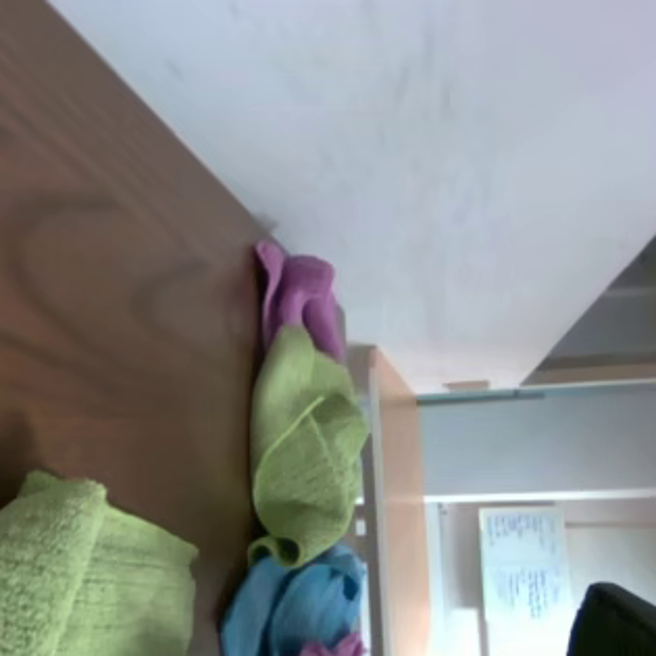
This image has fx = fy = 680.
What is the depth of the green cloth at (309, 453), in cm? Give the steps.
True span ~ 16.8 cm
Edges: (308, 559), (311, 340)
Apparent span = sqrt((311 - 308)**2 + (559 - 340)**2) = 219 px
Depth = focal length * true span / apparent span = 680 * 16.8 / 219 = 52.2 cm
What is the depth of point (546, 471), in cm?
320.9
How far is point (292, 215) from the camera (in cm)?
61.7
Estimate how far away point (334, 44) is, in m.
0.353
